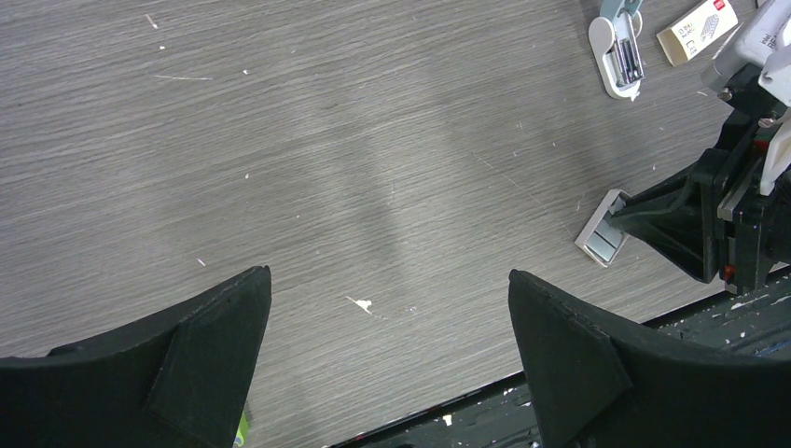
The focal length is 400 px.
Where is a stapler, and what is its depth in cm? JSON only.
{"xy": [617, 27], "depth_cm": 30.0}
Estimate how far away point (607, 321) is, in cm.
9.2
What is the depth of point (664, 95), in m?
0.335
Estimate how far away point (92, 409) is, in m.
0.062
